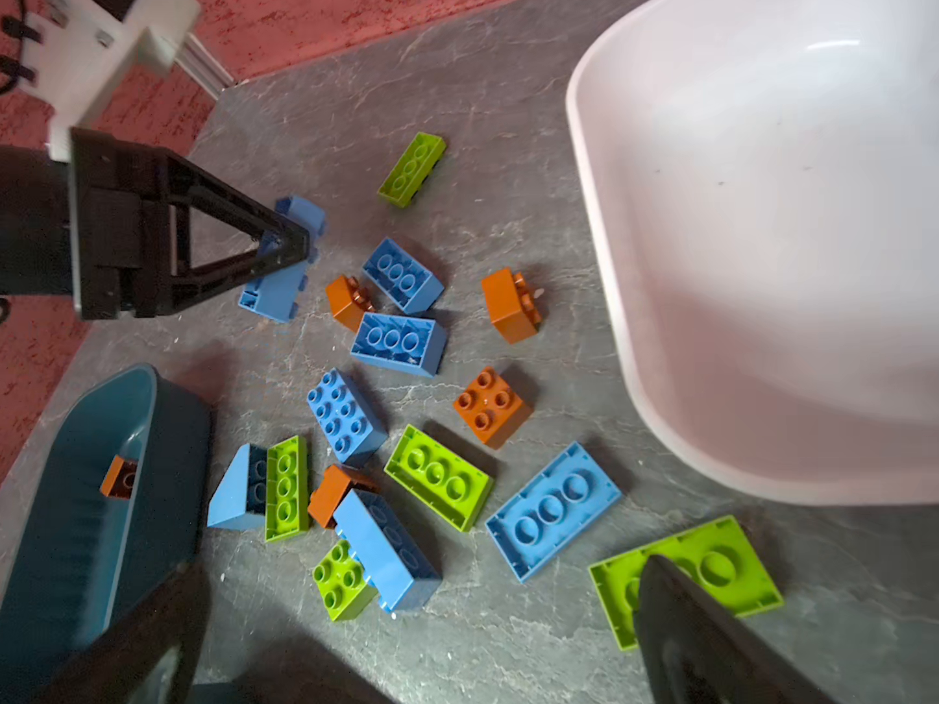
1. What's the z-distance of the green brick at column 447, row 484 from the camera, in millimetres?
253mm from the camera.
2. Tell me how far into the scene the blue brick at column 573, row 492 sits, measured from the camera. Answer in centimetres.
21.9cm from the camera.
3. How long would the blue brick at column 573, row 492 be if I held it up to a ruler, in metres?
Around 0.065m, longest side.
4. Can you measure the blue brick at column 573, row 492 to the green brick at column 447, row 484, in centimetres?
It's about 7.0cm.
